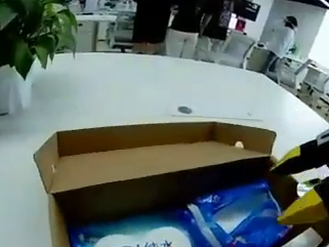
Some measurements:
**Of the brown cardboard shoe box at pixel [162, 162] and the darker blue crinkled plastic pack at pixel [234, 218], which is a longer way from the camera?
Options: the darker blue crinkled plastic pack | the brown cardboard shoe box**
the brown cardboard shoe box

**distance from camera to the spot at pixel [43, 59]?
Options: 667 mm | 420 mm | 264 mm | 1060 mm**
420 mm

**Next: the spot at pixel [205, 178] or the spot at pixel [165, 241], which is closer to the camera?
Options: the spot at pixel [205, 178] | the spot at pixel [165, 241]**
the spot at pixel [165, 241]

**In terms of distance from the camera, does the spot at pixel [318, 53] exceed the spot at pixel [166, 28]?
Options: Yes | No**
Yes

